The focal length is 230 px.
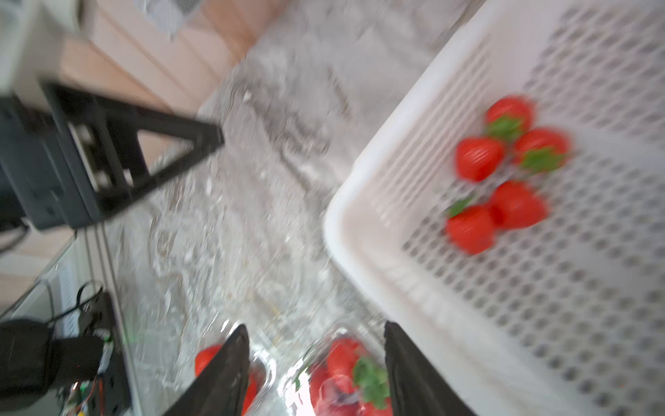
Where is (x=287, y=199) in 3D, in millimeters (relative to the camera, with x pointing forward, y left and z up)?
(336, 45, 7)

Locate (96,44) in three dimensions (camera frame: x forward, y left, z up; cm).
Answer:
(39.1, 37.6, 25.3)

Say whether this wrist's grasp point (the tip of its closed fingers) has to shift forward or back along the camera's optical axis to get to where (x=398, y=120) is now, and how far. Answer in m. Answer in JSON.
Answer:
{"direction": "forward", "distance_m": 0.079}

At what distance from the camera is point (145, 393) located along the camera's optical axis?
322 mm

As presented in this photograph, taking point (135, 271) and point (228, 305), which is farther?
point (135, 271)

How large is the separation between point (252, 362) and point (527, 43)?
32.0 centimetres

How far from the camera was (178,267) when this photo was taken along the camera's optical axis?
14.84 inches

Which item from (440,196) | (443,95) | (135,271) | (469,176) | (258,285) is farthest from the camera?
(135,271)

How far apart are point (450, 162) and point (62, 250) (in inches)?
31.49

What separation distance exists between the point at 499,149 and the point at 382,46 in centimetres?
24.1

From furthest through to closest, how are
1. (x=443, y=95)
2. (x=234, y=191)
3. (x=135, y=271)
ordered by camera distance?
(x=135, y=271) > (x=234, y=191) > (x=443, y=95)

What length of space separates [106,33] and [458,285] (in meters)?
0.622

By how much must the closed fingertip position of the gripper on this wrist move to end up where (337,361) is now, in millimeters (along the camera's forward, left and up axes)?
(134, -18, -94)

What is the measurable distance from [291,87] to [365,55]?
0.135m

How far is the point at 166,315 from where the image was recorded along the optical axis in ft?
1.160

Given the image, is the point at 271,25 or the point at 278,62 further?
the point at 271,25

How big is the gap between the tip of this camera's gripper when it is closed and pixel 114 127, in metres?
0.141

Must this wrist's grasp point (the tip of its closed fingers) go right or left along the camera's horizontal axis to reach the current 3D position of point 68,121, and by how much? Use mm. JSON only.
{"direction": "left", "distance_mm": 118}

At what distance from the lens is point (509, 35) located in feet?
0.632

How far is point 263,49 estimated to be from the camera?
48.7cm

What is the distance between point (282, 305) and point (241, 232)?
0.122 metres

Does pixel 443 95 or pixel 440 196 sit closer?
pixel 443 95

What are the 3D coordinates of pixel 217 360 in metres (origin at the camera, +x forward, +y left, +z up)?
(0.066, 0.029, -0.041)

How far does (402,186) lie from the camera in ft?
0.693

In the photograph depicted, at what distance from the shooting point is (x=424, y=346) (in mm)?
144

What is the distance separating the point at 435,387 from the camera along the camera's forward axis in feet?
0.207

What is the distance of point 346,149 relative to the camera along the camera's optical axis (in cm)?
32.6
